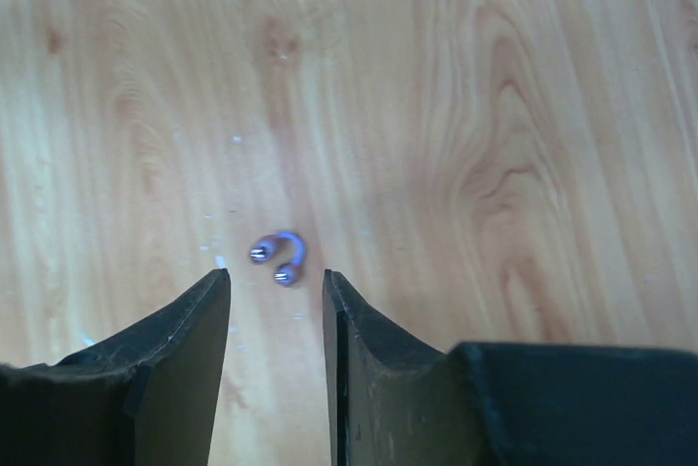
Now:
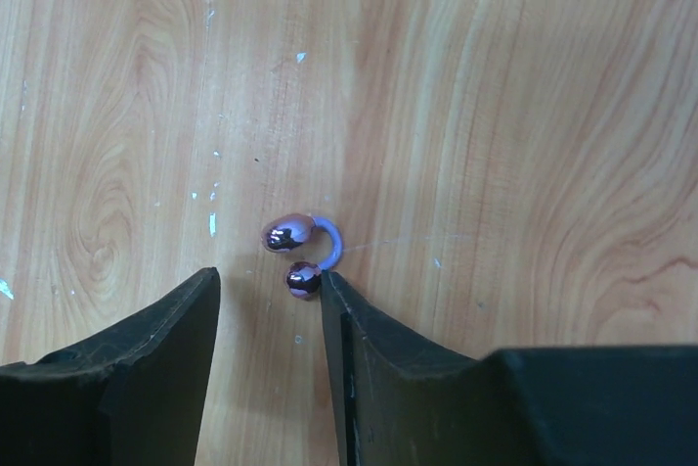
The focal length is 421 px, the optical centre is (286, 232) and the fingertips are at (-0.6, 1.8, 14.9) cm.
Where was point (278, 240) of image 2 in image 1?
[260, 256]
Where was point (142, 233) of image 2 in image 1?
[180, 284]
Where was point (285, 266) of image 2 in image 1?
[271, 271]
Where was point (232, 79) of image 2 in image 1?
[202, 168]
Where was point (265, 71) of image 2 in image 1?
[220, 156]
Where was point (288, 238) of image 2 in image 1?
[266, 252]
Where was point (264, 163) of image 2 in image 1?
[237, 211]
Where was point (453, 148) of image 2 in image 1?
[346, 158]
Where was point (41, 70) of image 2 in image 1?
[92, 207]
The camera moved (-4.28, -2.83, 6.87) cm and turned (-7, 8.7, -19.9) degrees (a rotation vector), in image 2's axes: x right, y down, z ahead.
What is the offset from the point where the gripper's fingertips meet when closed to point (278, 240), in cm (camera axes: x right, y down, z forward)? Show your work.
Same point in image 1: (260, 256)
Lens distortion: small
Without the rotation = (260, 256) rotated by (7, -8.7, 19.9) degrees = (198, 184)
Parallax in x = 198 - 278 = -80 px
Pixels from centre = 198 - 286 = -88 px
Depth = (focal length · move right - pixels from centre · move ahead) / parallax = (421 · (-4.28) - (-88) · 6.87) / (-80) = (-1801.88 - (-604.56)) / (-80) = -1197.32 / (-80) = 15.0 cm
Right of the camera = (x - centre x) · depth / focal length = (278 - 286) · 15.0 / 421 = -0.3 cm
Down from the camera = (y - centre y) · depth / focal length = (240 - 232) · 15.0 / 421 = 0.3 cm
From the fingertips = (right, down, depth) - fingertips = (-0.3, 0.3, 15.0) - (-0.6, 1.8, 14.9) = (0.3, -1.5, 0.1) cm
Between the fingers? maybe
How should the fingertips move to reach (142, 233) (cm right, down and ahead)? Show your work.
Same point in image 1: (180, 284)
Lens distortion: small
Without the rotation = (180, 284) rotated by (7, -8.7, 19.9) degrees = (107, 182)
Parallax in y = 182 - 233 = -51 px
Pixels from centre = 182 - 232 = -50 px
Depth = (focal length · move down - pixels from centre · move ahead) / parallax = (421 · (-2.83) - (-50) · 6.87) / (-51) = (-1191.43 - (-343.5)) / (-51) = -847.93 / (-51) = 16.6 cm
Right of the camera = (x - centre x) · depth / focal length = (142 - 286) · 16.6 / 421 = -5.7 cm
Down from the camera = (y - centre y) · depth / focal length = (233 - 232) · 16.6 / 421 = 0.0 cm
From the fingertips = (right, down, depth) - fingertips = (-5.7, 0.0, 16.6) - (-0.6, 1.8, 14.9) = (-5.1, -1.8, 1.7) cm
Between the fingers? no
